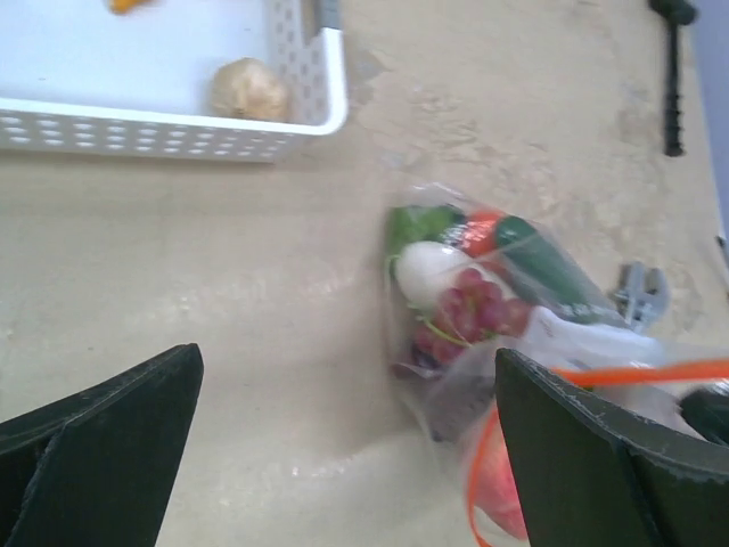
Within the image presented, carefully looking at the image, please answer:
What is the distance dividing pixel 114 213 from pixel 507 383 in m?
0.26

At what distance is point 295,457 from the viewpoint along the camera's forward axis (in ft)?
1.10

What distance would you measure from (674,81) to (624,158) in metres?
0.15

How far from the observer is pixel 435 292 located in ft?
1.14

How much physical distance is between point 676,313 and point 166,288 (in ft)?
1.78

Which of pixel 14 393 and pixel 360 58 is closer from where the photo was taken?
pixel 14 393

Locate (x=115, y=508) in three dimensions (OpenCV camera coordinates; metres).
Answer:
(-0.050, 0.047, 0.098)

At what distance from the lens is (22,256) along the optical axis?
273 mm

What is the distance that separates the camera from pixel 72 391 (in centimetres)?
27.8

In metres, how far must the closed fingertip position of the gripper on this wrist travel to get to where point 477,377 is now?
0.16

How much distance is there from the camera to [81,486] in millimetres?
86

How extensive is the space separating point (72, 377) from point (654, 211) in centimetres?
58.6

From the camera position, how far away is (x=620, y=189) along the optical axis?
20.87 inches

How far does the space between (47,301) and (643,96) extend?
0.62m

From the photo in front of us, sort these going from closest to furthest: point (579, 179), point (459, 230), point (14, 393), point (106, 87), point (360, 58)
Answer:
1. point (14, 393)
2. point (106, 87)
3. point (459, 230)
4. point (360, 58)
5. point (579, 179)

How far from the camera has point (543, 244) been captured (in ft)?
1.08

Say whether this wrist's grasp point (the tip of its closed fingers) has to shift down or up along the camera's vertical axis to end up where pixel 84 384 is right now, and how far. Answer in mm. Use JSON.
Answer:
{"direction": "down", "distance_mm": 39}

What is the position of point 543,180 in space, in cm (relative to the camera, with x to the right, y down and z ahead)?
(17.4, -9.0, 47.5)

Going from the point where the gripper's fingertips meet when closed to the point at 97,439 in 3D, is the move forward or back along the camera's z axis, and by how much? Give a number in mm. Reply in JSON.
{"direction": "back", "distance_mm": 57}

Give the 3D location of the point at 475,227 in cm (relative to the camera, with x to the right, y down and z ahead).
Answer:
(8.1, -3.3, 35.6)

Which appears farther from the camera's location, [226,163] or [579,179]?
[579,179]

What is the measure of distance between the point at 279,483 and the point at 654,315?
419 mm

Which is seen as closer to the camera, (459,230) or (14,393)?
(14,393)

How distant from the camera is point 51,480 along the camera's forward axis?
0.256 feet

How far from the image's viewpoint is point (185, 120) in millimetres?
245

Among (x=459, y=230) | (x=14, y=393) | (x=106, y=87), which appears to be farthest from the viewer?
(x=459, y=230)

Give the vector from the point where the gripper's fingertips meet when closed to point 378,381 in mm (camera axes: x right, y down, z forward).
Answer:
(16, 56, 221)
